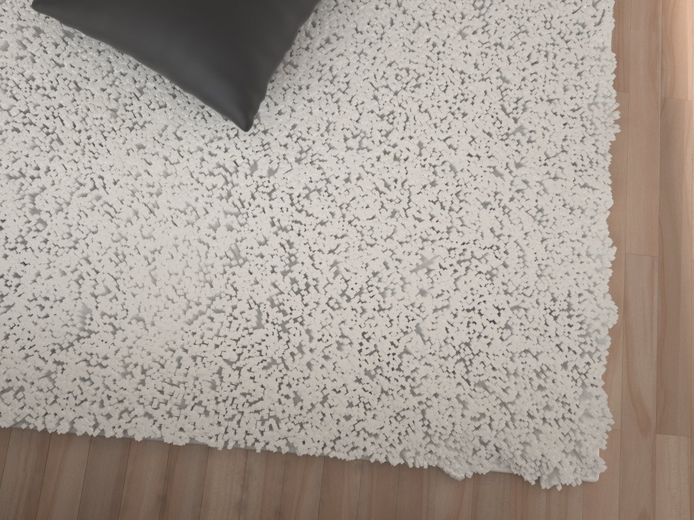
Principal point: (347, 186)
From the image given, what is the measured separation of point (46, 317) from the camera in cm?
133

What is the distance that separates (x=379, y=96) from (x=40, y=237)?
0.84m

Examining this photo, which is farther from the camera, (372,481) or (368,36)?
(368,36)

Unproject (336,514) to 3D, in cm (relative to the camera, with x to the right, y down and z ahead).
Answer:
(-2, 72, 132)

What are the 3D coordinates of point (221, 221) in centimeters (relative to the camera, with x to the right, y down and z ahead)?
(-29, 8, 138)

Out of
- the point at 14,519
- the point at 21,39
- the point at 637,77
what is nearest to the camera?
the point at 14,519

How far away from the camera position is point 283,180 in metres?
1.40

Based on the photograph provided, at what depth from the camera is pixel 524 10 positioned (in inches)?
59.8

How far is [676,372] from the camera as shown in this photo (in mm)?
1428

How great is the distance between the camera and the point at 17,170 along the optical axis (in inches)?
53.3

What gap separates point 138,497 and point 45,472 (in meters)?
0.21

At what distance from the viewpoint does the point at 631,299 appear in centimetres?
145

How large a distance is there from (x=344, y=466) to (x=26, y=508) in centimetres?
68

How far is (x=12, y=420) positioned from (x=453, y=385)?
96 cm

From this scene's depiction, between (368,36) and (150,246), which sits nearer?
(150,246)

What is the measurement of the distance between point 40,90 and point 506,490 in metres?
1.41

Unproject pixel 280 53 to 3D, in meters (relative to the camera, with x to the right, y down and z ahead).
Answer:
(-0.15, -0.29, 1.31)

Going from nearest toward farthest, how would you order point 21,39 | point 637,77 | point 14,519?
point 14,519
point 21,39
point 637,77

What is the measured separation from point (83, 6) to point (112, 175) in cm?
38

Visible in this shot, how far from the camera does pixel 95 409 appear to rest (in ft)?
4.21

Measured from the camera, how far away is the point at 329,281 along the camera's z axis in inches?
54.1

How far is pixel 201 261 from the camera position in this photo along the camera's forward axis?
4.46 feet
